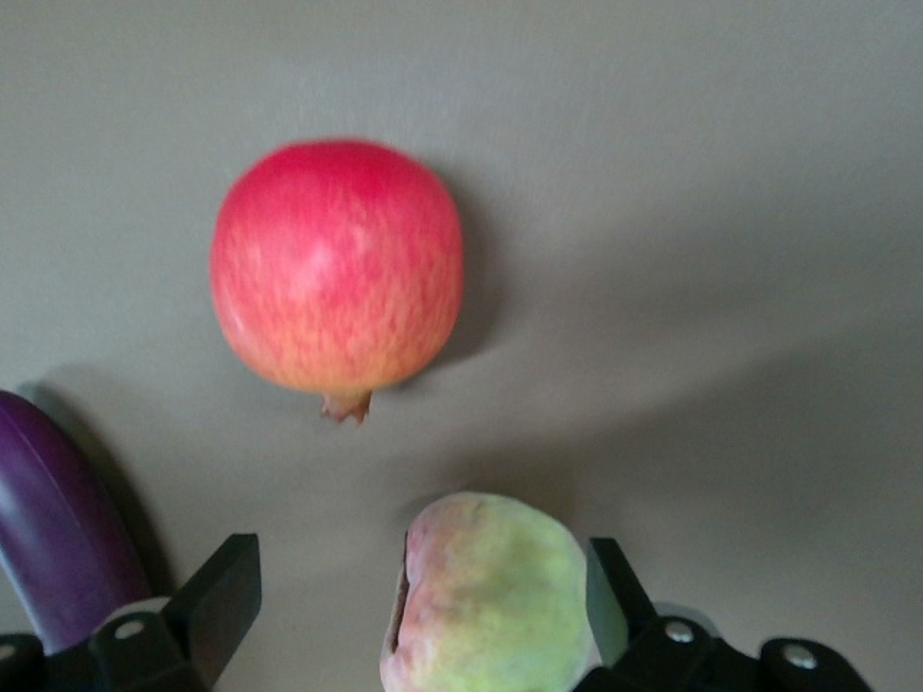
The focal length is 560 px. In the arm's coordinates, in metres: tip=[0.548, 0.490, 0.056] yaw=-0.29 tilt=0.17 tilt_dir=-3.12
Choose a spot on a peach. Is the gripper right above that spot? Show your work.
Peach: pixel (498, 599)
Going straight down, the gripper lands at: (436, 531)
Gap right in the image ≈ 0.021 m
Gap up in the image ≈ -0.011 m
Image right, in the arm's axes = (cos(yaw), sin(yaw)) = (cos(-0.29), sin(-0.29)) = (0.958, -0.286)
Image up, in the arm's axes = (-sin(yaw), cos(yaw)) = (0.286, 0.958)
Move = gap right × image right + gap up × image up = 0.021 × (0.958, -0.286) + (-0.011) × (0.286, 0.958) = (0.017, -0.017) m
Target = tip + move = (0.548, 0.490) + (0.017, -0.017) = (0.565, 0.473) m
Distance to move = √(0.017² + (-0.017)²) = 0.024 m
Lined up (within 0.02 m)? 0.024 ≥ 0.02, so no
